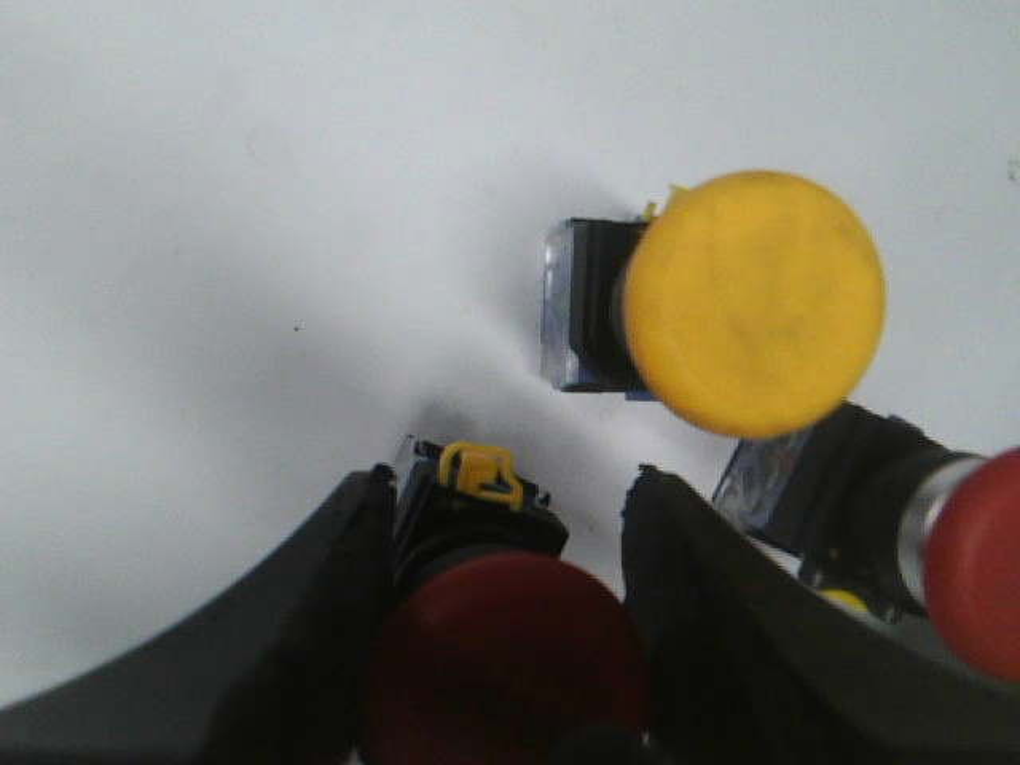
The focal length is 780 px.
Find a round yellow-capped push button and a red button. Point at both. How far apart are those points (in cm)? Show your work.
Round yellow-capped push button: pixel (756, 286), depth ≈ 10.8 cm
Red button: pixel (972, 553), depth ≈ 11.7 cm
Offset across the image ≈ 5.3 cm
Depth offset = 11.7 − 10.8 = 0.9 cm
Total distance = √(offset across the image² + depth offset²) = √(5.3² + 0.9²) = 5.4 cm
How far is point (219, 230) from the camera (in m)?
0.165
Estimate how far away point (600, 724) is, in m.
0.069
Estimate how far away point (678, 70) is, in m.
0.182
